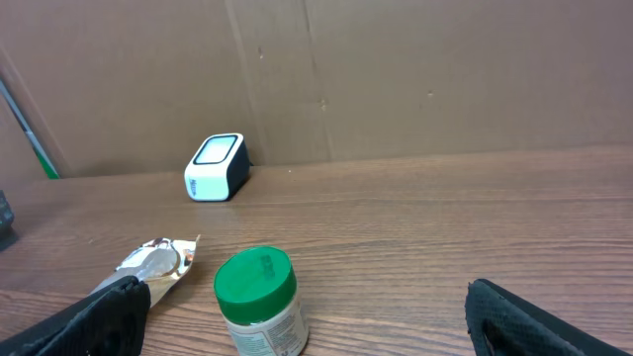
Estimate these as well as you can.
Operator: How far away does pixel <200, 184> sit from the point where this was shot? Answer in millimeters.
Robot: Approx. 574 mm
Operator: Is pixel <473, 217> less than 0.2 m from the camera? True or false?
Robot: False
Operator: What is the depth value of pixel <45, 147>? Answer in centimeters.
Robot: Approx. 86.4 cm
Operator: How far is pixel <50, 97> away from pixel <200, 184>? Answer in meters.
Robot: Approx. 0.531 m
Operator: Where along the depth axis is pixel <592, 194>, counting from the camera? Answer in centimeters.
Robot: Approx. 41.3 cm
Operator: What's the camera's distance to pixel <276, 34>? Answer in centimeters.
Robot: Approx. 57.6 cm
